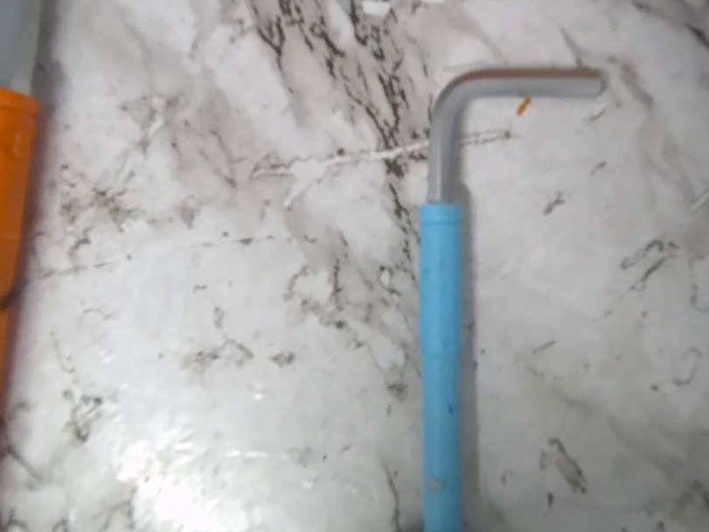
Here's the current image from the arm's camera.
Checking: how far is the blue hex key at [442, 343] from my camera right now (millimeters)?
about 92 millimeters

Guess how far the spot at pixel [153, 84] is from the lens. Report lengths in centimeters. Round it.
about 11 centimeters

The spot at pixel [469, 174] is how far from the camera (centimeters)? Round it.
about 10 centimeters

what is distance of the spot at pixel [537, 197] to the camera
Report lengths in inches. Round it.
about 4 inches

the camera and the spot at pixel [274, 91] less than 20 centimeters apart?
yes

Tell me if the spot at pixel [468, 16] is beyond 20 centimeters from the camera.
no

